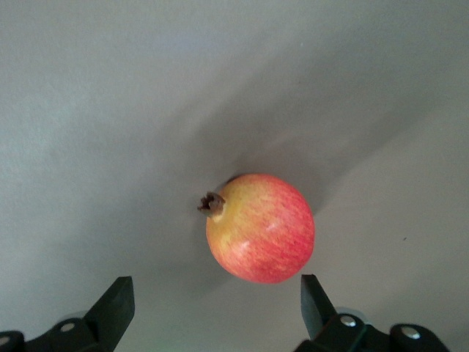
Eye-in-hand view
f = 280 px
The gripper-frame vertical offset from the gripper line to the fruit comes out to 1.3 in up.
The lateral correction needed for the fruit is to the right.
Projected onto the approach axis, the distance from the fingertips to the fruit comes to 0.4 in.
